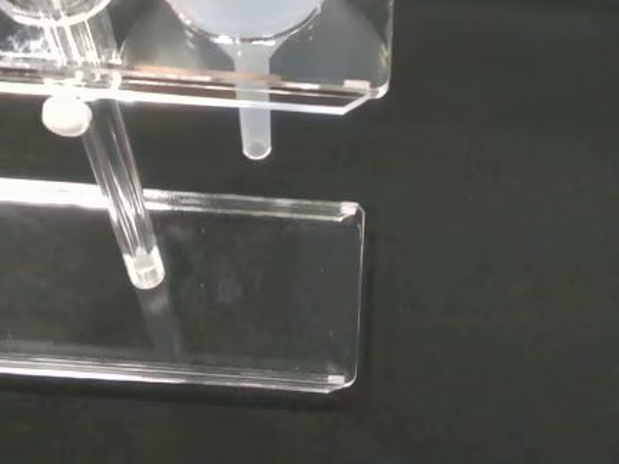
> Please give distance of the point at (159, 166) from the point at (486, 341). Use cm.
18.5 cm.
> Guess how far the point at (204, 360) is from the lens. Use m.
0.391 m.
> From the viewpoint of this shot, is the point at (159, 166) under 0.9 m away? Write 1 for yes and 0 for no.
1
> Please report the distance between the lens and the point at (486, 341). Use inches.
15.7 in.
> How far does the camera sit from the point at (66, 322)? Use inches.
15.7 in.
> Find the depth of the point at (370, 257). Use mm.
421 mm.
